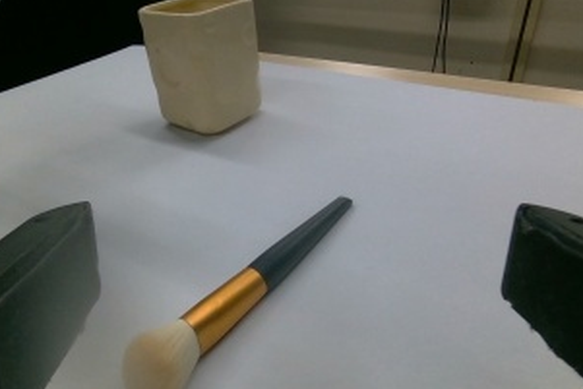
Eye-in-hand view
If a lid made to fit the cream square cup near (196, 26) were put over the gold ferrule near (212, 318), would it be too small?

no

Should a claim that the cream square cup near (196, 26) takes up more space than the gold ferrule near (212, 318) be corrected?

no

If a waterline drawn on the image rose steadily from its bottom edge, which of the cream square cup near (196, 26) or the makeup brush near (165, 349) would it reach last?

the cream square cup

First claim: the gold ferrule near (212, 318) is closer to the camera than the cream square cup near (196, 26). Second claim: the cream square cup near (196, 26) is closer to the camera than the gold ferrule near (212, 318). Which should be accepted, the second claim or the first claim?

the first claim

First claim: the cream square cup near (196, 26) is nearer the camera than the gold ferrule near (212, 318). Second claim: the gold ferrule near (212, 318) is nearer the camera than the cream square cup near (196, 26). Which is true, the first claim or the second claim?

the second claim

